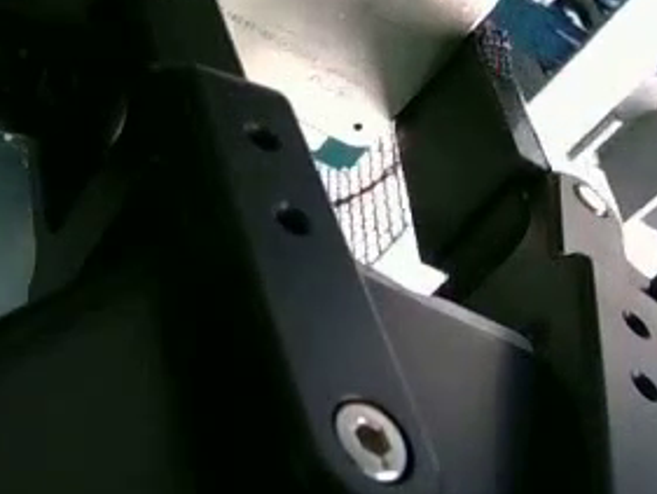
The camera sees pixel (181, 92) at a depth of 90 mm.
Out of pixel (648, 143) and pixel (323, 151), closest to the camera is pixel (323, 151).
Straight-line distance, pixel (220, 90) to pixel (651, 303): 57 mm.
Between pixel (648, 143) and pixel (415, 380), the distance is 355 mm.
Between pixel (323, 151) and pixel (181, 92), the distance is 80 mm.
The distance from the camera to pixel (590, 115) is 211 mm.
Relative to the camera, pixel (220, 90) sits at a depth of 91 mm.
Relative to the camera, pixel (415, 380) sits at a depth of 88 mm.
